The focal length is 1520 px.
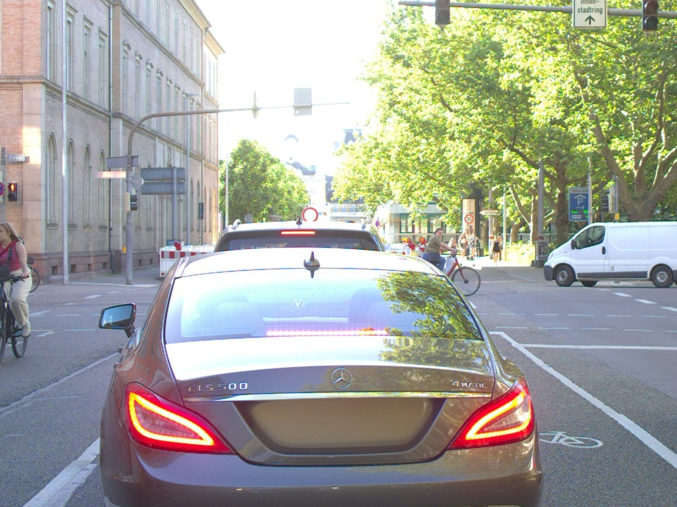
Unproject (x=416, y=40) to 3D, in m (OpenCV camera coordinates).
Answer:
(3.58, -9.81, 70.04)

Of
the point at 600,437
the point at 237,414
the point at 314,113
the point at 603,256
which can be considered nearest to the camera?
the point at 237,414

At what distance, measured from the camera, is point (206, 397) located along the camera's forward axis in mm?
5751

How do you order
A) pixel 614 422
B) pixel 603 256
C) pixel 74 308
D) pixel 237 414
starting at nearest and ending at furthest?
pixel 237 414 → pixel 614 422 → pixel 74 308 → pixel 603 256

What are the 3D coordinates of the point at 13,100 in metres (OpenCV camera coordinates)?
(-9.51, -4.44, 44.55)

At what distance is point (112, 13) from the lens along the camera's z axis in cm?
5429

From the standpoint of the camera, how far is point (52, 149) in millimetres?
44461

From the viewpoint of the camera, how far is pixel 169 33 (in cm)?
6590

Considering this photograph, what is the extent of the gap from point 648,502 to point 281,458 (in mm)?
3674

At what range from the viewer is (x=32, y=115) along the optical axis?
146 ft

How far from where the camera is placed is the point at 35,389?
1526 cm

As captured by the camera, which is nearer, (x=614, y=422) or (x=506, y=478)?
(x=506, y=478)

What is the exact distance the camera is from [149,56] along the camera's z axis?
201 feet

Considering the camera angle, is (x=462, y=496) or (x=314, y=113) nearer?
(x=462, y=496)

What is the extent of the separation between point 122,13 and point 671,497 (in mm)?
49720

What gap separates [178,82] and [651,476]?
61639 mm

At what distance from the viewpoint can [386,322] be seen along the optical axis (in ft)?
22.1

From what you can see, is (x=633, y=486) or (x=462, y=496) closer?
(x=462, y=496)

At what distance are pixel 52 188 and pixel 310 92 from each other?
8853 millimetres

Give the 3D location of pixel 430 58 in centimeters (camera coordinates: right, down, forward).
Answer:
(434, -914, 7140)

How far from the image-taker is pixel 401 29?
2793 inches

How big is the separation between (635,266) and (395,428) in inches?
1532

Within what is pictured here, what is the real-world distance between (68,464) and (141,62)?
1990 inches
